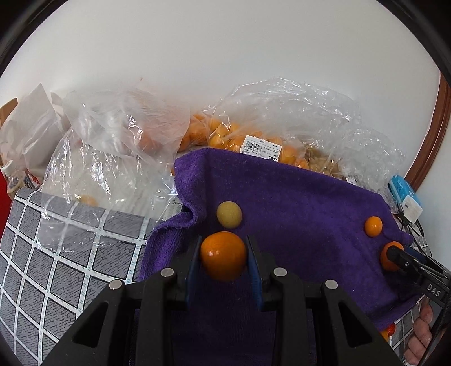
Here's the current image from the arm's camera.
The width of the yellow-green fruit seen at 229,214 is 23mm.
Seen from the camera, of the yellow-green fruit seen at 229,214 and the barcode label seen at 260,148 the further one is the barcode label.
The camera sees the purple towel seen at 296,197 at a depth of 211mm.
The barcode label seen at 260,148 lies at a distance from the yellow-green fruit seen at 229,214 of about 136mm.
